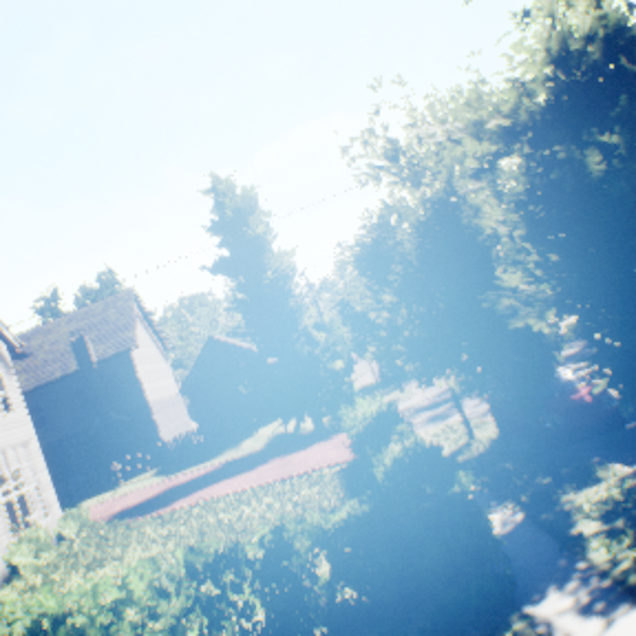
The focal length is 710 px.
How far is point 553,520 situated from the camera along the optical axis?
1237cm

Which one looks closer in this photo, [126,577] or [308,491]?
[126,577]

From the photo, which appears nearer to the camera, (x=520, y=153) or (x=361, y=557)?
(x=520, y=153)

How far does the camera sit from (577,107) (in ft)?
19.9

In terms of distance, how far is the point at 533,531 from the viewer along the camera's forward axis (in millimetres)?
12262

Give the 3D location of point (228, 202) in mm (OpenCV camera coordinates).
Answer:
(-4742, -6139, 36010)

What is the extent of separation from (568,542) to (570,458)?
14.5 feet

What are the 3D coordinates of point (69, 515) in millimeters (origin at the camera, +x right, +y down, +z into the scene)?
(-8395, 6496, 23874)

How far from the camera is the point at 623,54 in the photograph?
668 centimetres

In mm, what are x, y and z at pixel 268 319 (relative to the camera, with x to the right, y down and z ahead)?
(-2725, -101, 37040)

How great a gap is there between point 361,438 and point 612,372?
468 inches

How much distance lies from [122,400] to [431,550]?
35.4 meters

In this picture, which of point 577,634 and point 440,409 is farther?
point 440,409

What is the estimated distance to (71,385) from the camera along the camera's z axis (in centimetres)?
4259

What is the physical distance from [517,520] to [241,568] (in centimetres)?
517

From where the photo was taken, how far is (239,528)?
18.9m

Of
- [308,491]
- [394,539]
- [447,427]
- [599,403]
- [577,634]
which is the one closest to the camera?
[577,634]

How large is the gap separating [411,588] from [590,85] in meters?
7.67

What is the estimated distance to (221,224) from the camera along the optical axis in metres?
36.2

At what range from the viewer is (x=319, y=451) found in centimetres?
2995

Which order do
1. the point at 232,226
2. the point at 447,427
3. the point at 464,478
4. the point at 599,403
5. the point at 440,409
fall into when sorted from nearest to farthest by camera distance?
the point at 464,478
the point at 599,403
the point at 447,427
the point at 440,409
the point at 232,226

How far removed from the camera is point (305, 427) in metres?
38.8

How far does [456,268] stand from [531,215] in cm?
643
